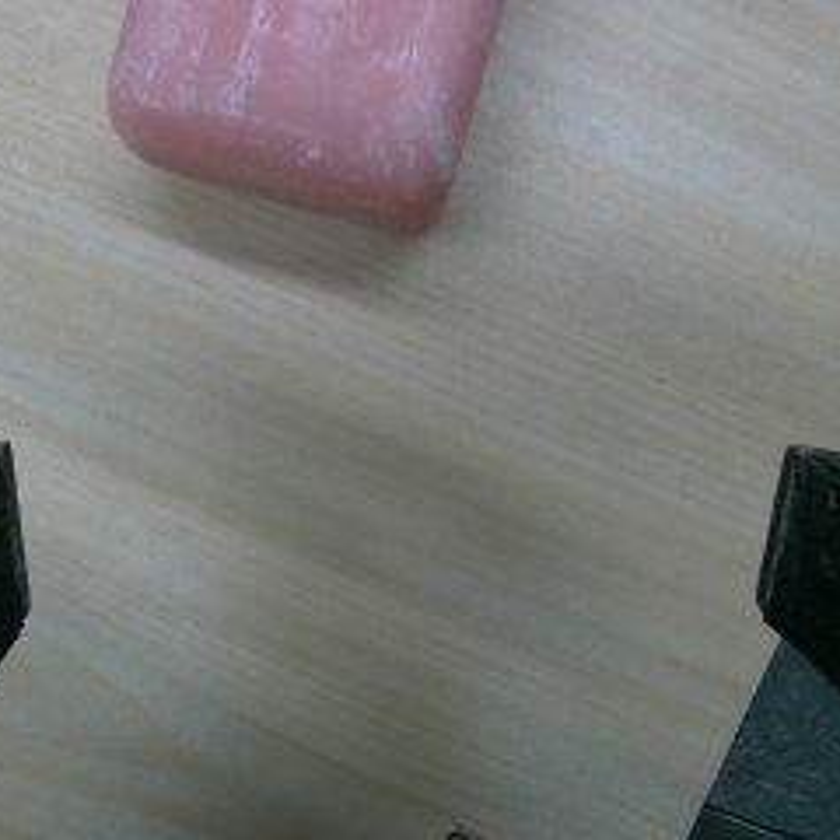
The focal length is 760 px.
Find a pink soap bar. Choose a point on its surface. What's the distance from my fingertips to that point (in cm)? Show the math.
Where the fingertips would meet: pixel (384, 463), depth ≈ 11.2 cm
Pink soap bar: pixel (295, 99), depth ≈ 10.8 cm
Ahead = object depth − fingertip depth = 10.8 − 11.2 = -0.4 cm
Right of the fingertips ≈ -1.3 cm
Down from the fingertips ≈ -5.2 cm
Distance = √(ahead² + right² + down²) = √((-0.4)² + (-1.3)² + (-5.2)²) = 5.4 cm
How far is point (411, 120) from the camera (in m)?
0.108
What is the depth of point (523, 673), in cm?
14.3
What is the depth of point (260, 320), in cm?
14.0
